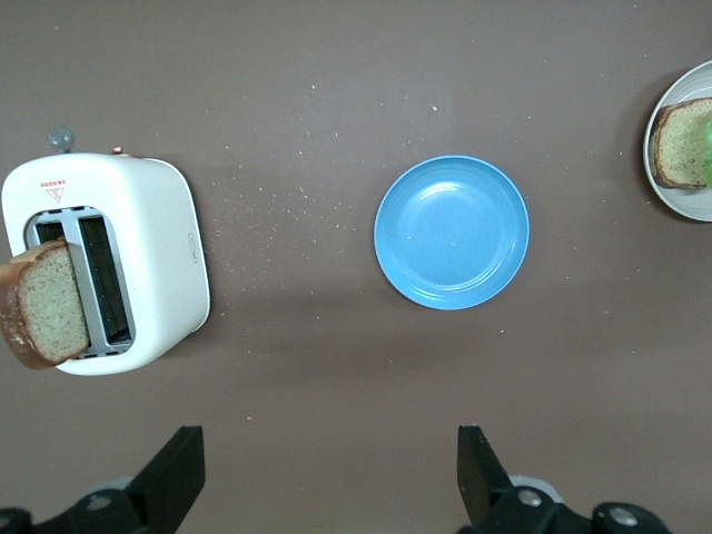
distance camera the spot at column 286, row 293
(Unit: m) 0.588 meters
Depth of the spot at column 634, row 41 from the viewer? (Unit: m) 0.533 meters
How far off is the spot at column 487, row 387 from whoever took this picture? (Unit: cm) 61.3 centimeters
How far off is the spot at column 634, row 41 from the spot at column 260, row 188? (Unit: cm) 50.5 centimeters
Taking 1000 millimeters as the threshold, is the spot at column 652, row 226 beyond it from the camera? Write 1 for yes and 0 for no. 0
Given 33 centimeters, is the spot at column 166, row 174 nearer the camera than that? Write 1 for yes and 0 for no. 0
